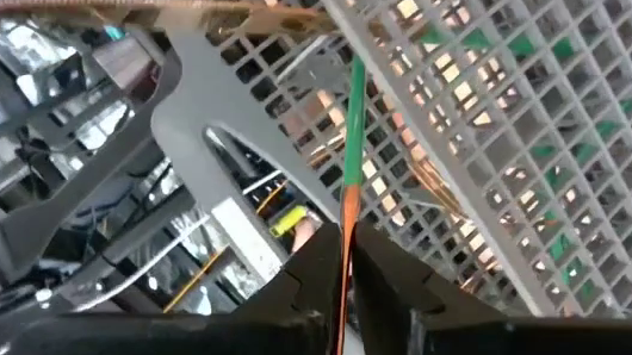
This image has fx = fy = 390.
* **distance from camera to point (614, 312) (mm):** 173
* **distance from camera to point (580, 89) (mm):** 161
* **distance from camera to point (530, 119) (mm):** 158
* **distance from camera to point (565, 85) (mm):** 159
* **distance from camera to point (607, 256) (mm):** 168
